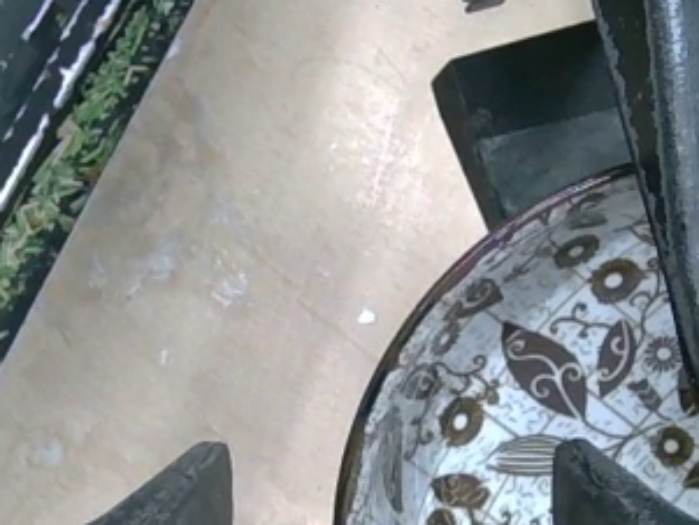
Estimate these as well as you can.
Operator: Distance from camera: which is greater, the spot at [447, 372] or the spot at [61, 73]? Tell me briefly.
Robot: The spot at [61, 73] is further.
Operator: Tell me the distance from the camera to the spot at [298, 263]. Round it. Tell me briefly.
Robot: Its depth is about 31 centimetres.
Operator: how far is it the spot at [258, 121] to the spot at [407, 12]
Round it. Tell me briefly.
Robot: ~7 centimetres
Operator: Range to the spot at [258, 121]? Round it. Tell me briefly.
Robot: About 32 centimetres.
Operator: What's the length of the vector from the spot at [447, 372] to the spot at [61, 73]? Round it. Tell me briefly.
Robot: The distance is about 19 centimetres.
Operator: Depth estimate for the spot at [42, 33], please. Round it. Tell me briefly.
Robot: Around 31 centimetres.
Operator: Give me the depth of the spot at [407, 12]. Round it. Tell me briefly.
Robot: The spot at [407, 12] sits about 35 centimetres away.
